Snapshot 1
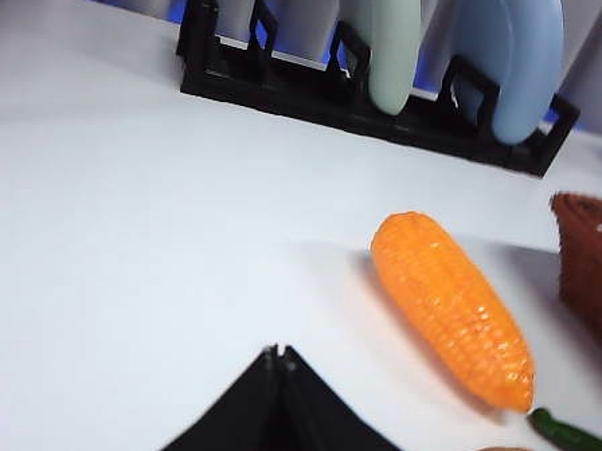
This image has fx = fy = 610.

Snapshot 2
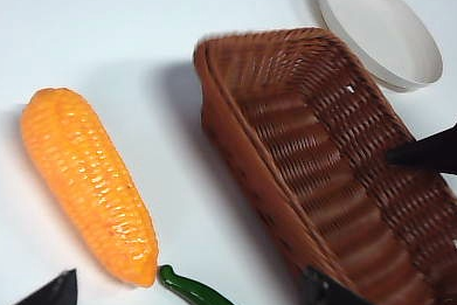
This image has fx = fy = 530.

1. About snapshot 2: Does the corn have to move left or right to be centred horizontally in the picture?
Right.
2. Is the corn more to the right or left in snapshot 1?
Right.
